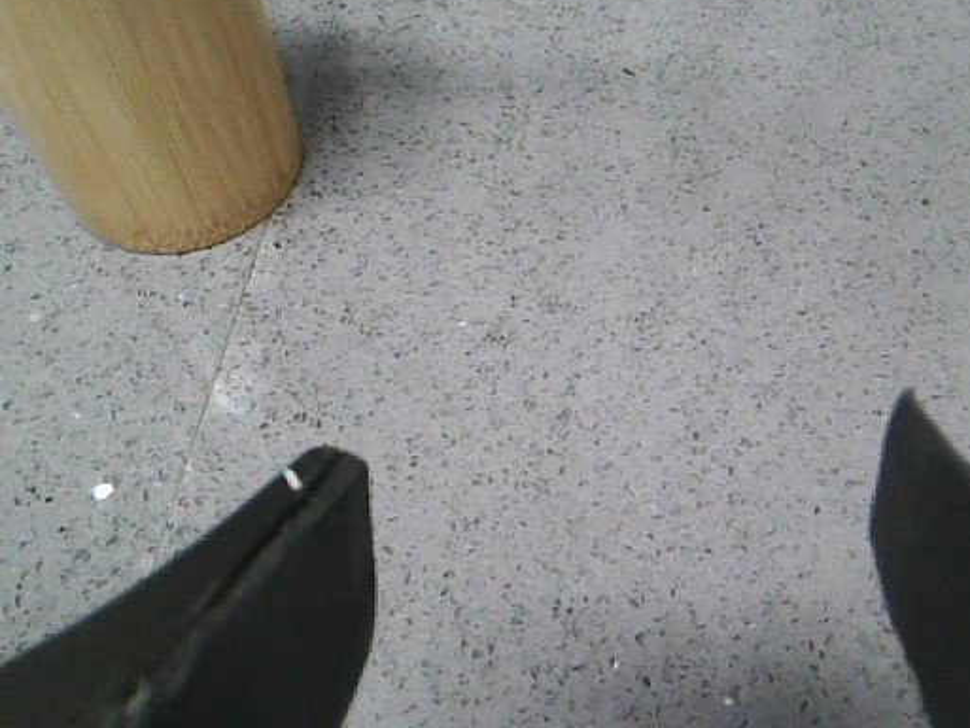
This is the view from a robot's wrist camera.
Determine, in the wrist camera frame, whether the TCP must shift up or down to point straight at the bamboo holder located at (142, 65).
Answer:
up
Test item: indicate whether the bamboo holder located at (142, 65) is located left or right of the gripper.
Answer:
left
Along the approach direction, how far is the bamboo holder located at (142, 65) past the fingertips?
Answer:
roughly 155 mm
